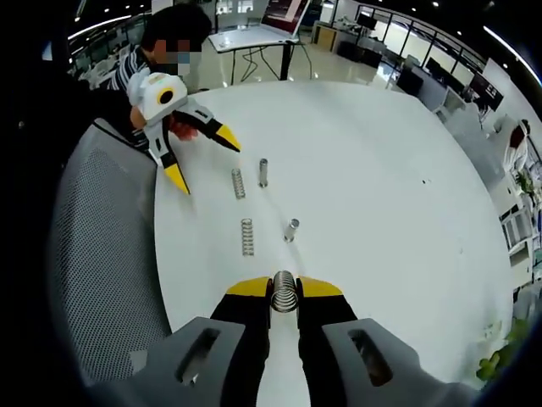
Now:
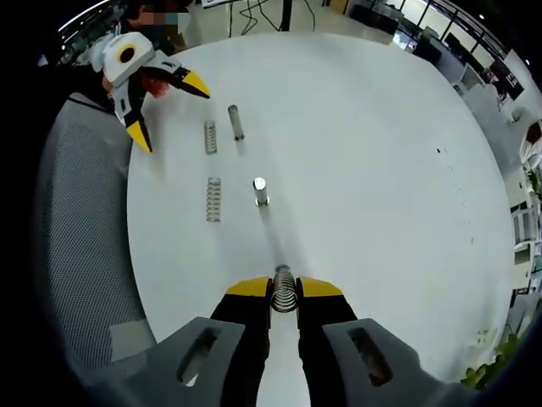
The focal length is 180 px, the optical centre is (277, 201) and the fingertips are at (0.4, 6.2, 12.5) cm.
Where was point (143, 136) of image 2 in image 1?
[182, 179]
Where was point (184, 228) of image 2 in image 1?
[220, 261]
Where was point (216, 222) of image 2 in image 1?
[251, 256]
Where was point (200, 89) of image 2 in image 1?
[232, 143]
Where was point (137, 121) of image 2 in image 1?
[175, 164]
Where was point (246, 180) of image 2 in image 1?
[274, 220]
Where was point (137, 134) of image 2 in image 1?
[176, 177]
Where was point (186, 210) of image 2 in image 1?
[222, 246]
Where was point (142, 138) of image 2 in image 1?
[182, 181]
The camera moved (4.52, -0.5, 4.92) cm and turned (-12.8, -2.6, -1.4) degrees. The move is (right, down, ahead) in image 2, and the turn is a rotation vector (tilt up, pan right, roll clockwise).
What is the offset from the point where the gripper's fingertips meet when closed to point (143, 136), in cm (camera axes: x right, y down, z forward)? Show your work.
Match in image 1: (182, 179)
Lens distortion: too large to triangulate
Depth ≈ 16.6 cm
Right of the camera ≈ -16.5 cm
Down from the camera ≈ -8.0 cm
Offset = (right, down, depth) − fingertips = (-16.5, -8.0, 16.6) − (0.4, 6.2, 12.5) = (-16.9, -14.2, 4.1) cm
Between the fingers? no
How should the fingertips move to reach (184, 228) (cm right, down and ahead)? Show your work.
Match in image 1: (220, 261)
Lens distortion: too large to triangulate
Depth ≈ 19.9 cm
Right of the camera ≈ -11.5 cm
Down from the camera ≈ 3.3 cm
Offset = (right, down, depth) − fingertips = (-11.5, 3.3, 19.9) − (0.4, 6.2, 12.5) = (-11.9, -2.9, 7.4) cm
Between the fingers? no
